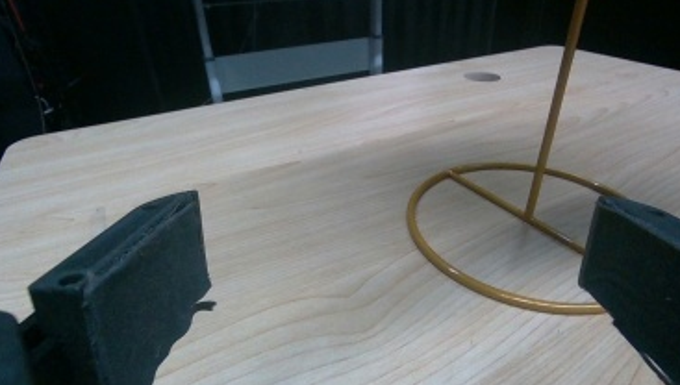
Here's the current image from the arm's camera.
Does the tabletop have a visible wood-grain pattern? Yes, it does.
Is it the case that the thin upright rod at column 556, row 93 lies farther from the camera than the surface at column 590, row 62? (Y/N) N
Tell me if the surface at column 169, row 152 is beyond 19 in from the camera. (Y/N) N
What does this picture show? A gold-coloured metal stand with a ring-shaped base sits on a light wooden table, with two dark gripper fingers in the foreground.
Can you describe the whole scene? Two dark gripper fingers reach in from the left and right over a pale wood-grain table. A gold-coloured stand with a ring base and a thin upright post stands on the right side of the table. Behind the table it is mostly dark, with a metal frame holding a pale horizontal panel.
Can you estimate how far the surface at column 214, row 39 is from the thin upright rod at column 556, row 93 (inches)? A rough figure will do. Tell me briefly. Somewhere around 65 in.
